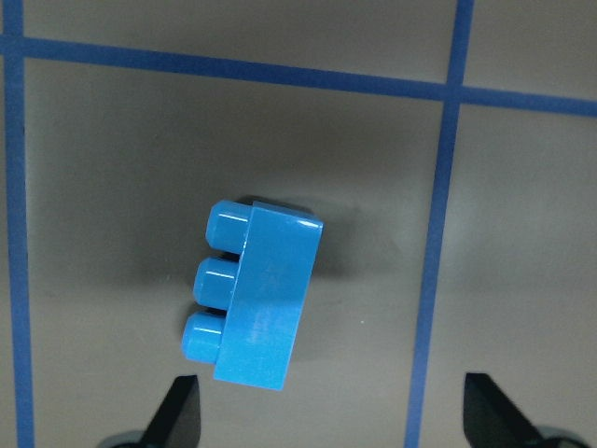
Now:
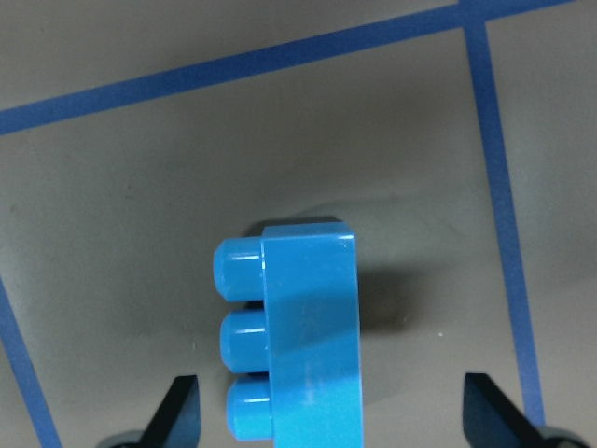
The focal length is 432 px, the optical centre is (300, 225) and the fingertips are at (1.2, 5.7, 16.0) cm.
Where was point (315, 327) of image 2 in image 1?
[273, 285]
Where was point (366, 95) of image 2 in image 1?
[360, 126]
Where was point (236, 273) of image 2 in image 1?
[225, 227]
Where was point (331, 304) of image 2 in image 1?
[291, 271]
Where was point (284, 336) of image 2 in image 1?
[248, 286]
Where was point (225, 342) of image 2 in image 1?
[199, 278]
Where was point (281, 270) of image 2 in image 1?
[260, 235]
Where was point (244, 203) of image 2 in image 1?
[243, 177]
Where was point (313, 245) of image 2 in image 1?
[290, 223]
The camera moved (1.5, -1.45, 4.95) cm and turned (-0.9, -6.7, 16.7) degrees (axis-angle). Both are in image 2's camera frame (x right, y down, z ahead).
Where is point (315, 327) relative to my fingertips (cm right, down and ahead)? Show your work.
Match in image 1: (273, 285)
Lens distortion: small
With the camera's turn undone = (273, 285) rotated by (0.9, 6.7, -16.7) degrees = (340, 276)
Shift in y = 276 - 327 = -51 px
Pixels from centre = 276 - 225 = 51 px
Depth = (focal length * move down - pixels from centre * move ahead) / shift = (432 * (-1.45) - 51 * 4.95) / (-51) = (-626.4 - 252.45) / (-51) = -878.85 / (-51) = 17.2 cm
Right of the camera = (x - centre x) * depth / focal length = (315 - 300) * 17.2 / 432 = 0.6 cm
Down from the camera = (y - centre y) * depth / focal length = (327 - 225) * 17.2 / 432 = 4.1 cm
From the fingertips = (right, down, depth) - fingertips = (0.6, 4.1, 17.2) - (1.2, 5.7, 16.0) = (-0.6, -1.6, 1.2) cm
Would closing now pinch that exact spot? maybe
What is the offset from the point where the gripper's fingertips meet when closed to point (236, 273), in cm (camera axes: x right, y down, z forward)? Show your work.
Match in image 1: (225, 227)
Lens distortion: small
With the camera's turn undone = (225, 227) rotated by (0.9, 6.7, -16.7) degrees = (278, 234)
Shift in x = 278 - 236 = 42 px
Pixels from centre = 278 - 300 = -22 px
Depth = (focal length * move right - pixels from centre * move ahead) / shift = (432 * 1.5 - (-22) * 4.95) / 42 = (648 - (-108.9)) / 42 = 756.9 / 42 = 18.0 cm
Right of the camera = (x - centre x) * depth / focal length = (236 - 300) * 18.0 / 432 = -2.7 cm
Down from the camera = (y - centre y) * depth / focal length = (273 - 225) * 18.0 / 432 = 2.0 cm
From the fingertips = (right, down, depth) - fingertips = (-2.7, 2.0, 18.0) - (1.2, 5.7, 16.0) = (-3.9, -3.7, 2.0) cm
Would closing now pinch that exact spot? no
